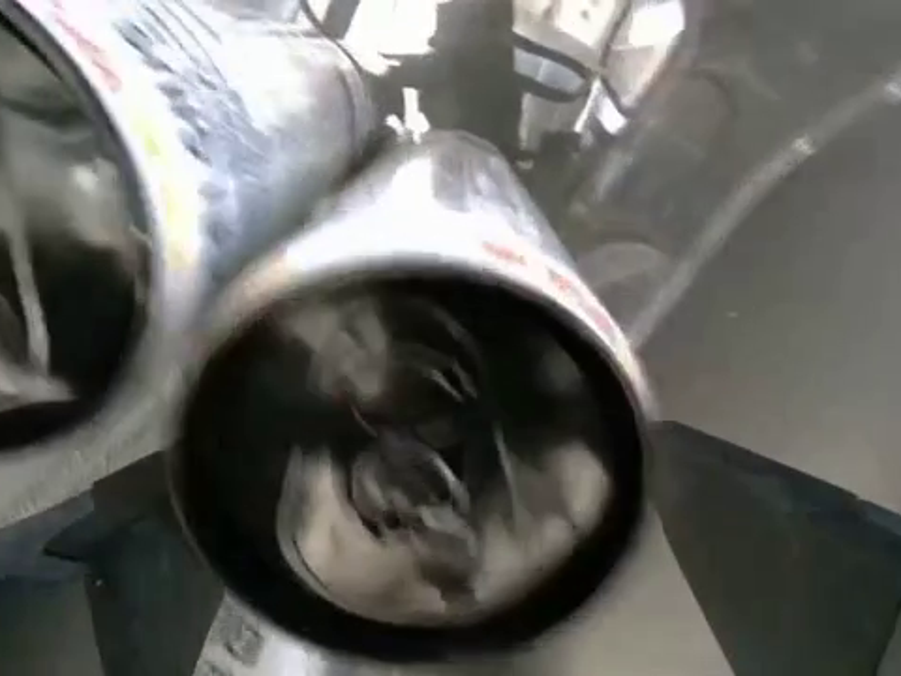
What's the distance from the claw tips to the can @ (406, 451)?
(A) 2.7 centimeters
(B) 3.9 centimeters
(B) 3.9 centimeters
